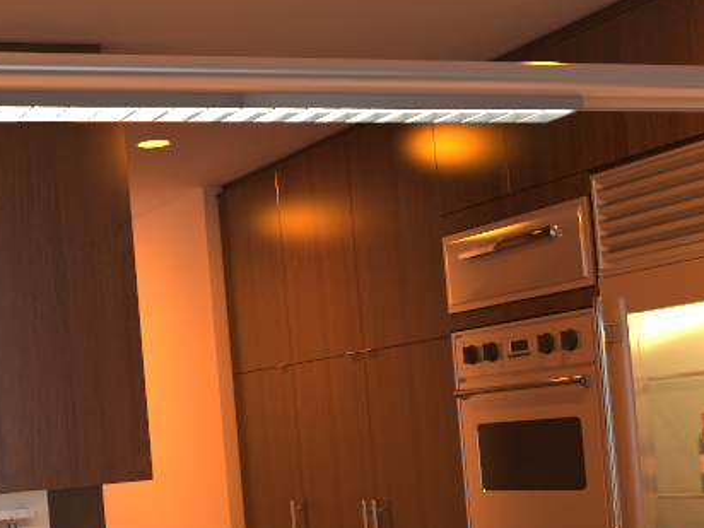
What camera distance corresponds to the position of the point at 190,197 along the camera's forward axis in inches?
271

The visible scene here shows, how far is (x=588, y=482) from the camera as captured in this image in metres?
4.48

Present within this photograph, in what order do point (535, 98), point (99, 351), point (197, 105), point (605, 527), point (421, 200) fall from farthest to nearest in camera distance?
point (421, 200)
point (605, 527)
point (99, 351)
point (535, 98)
point (197, 105)

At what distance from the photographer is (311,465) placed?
19.8ft

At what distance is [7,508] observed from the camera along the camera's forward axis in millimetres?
4192

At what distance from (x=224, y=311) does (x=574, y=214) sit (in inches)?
99.8

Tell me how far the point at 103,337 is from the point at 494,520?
5.02 feet

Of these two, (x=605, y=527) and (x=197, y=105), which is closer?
(x=197, y=105)

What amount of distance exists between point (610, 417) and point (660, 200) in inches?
23.9

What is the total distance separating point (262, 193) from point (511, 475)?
79.1 inches

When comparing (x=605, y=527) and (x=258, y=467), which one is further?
(x=258, y=467)

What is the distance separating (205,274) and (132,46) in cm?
252

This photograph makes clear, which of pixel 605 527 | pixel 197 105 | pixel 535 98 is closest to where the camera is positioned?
pixel 197 105

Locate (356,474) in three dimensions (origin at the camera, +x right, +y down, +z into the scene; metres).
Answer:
(0.02, 0.79, 5.71)

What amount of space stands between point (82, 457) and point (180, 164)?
2356 mm

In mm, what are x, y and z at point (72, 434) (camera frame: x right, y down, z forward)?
(-748, 456, 4003)

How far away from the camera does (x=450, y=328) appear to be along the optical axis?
16.8 feet

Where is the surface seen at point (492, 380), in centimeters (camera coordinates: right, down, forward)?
(45, 37, 490)

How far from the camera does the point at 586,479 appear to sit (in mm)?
4491

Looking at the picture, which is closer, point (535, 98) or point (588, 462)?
point (535, 98)

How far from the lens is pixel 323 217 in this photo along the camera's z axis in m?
5.89

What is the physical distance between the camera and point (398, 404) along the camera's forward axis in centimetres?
543

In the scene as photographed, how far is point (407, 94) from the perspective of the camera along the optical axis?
69.6 inches
